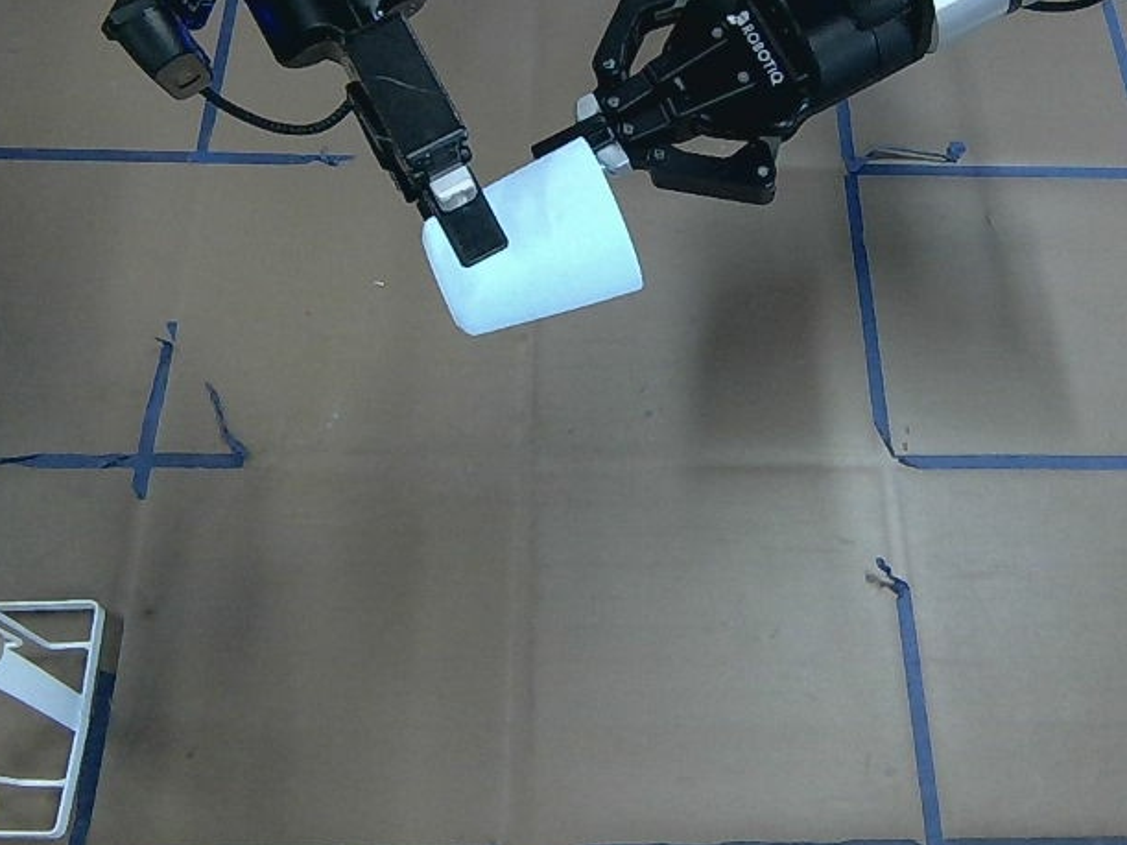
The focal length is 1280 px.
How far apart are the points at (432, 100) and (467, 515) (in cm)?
39.4
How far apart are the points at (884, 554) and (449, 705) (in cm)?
28.9
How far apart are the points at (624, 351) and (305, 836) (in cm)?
36.1
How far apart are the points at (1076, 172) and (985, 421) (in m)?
0.23
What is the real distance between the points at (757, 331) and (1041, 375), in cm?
20.2
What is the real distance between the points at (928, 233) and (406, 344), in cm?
39.0
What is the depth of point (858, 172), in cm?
98.0
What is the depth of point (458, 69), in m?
1.00
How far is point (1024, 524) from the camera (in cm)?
84.7
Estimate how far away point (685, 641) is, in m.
0.80
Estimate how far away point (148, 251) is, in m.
0.92
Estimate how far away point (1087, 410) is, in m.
0.89
